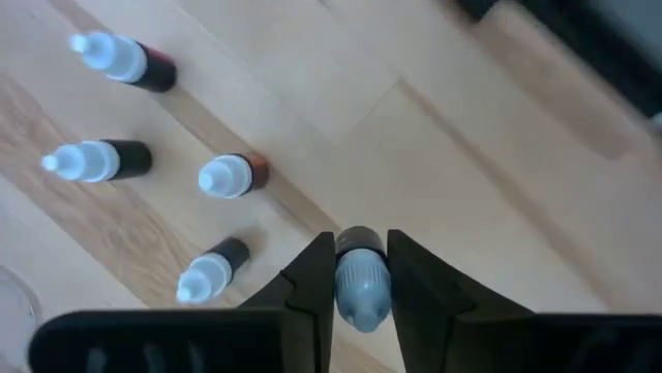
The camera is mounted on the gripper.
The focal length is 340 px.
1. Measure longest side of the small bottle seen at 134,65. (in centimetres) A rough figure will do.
approximately 5 cm
